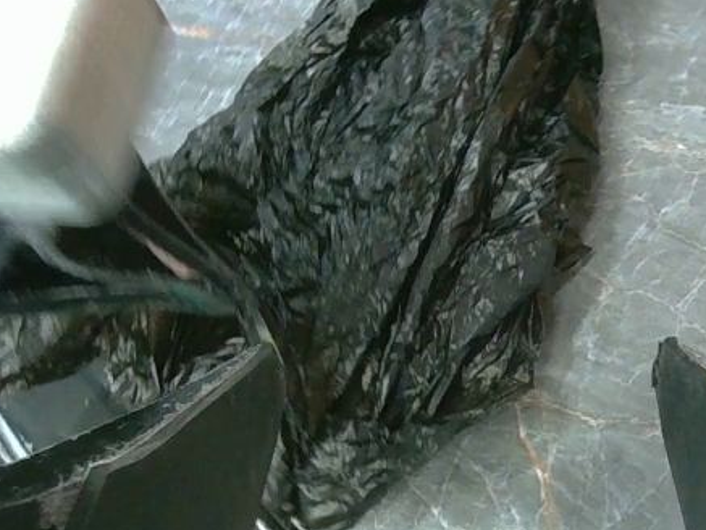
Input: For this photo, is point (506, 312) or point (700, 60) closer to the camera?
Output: point (506, 312)
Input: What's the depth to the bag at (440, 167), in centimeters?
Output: 26.3
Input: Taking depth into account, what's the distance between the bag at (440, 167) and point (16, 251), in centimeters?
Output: 14.0
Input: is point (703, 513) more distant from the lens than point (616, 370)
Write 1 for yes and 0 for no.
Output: 0
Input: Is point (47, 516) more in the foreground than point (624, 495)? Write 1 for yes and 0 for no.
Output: 1
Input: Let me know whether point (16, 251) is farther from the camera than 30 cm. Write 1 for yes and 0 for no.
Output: 0
